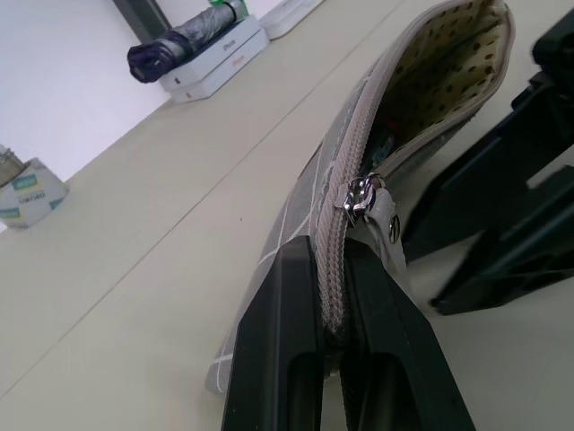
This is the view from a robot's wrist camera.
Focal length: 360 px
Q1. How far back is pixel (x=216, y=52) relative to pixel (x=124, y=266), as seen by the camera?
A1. 10.2 inches

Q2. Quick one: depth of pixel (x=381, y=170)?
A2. 4.1 inches

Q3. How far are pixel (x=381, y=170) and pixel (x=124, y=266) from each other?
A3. 9.3 inches

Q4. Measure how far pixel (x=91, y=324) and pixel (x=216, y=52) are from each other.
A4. 17.3 inches

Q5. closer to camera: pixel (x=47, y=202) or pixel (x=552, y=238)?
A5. Pixel (x=552, y=238)

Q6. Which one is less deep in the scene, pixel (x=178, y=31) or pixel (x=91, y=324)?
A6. Pixel (x=91, y=324)

